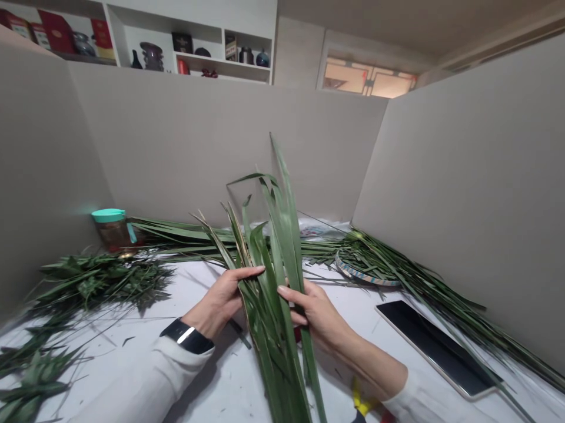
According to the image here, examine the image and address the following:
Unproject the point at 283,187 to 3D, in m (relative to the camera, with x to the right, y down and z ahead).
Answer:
(0.002, -0.075, 0.423)

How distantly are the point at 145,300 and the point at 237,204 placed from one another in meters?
0.370

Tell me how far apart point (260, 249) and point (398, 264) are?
36.1 centimetres

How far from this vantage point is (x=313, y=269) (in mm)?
527

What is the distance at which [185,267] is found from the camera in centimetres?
49.4

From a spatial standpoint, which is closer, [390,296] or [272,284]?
[272,284]

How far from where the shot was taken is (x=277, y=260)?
1.083 ft

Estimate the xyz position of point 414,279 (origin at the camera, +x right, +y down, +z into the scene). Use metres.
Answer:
(0.299, 0.206, 0.433)

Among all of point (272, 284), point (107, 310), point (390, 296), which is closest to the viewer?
point (272, 284)

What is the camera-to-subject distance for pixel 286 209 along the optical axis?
38.7 centimetres

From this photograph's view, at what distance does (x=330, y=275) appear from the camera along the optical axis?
505mm

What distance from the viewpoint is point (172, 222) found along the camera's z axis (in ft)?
1.967

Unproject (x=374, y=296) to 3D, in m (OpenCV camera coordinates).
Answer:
(0.209, 0.260, 0.433)

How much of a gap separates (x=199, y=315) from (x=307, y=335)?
15.4 centimetres

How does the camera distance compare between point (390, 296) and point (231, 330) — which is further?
point (390, 296)

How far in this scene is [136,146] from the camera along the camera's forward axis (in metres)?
0.540

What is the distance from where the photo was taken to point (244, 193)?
574 mm

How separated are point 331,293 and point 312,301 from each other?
211 millimetres

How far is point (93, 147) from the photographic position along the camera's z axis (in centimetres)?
47.1

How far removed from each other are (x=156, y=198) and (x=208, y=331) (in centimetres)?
54.2

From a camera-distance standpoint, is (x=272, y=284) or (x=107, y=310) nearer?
(x=272, y=284)

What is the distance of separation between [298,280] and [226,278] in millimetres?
114

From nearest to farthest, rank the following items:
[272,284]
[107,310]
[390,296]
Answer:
[272,284] → [107,310] → [390,296]
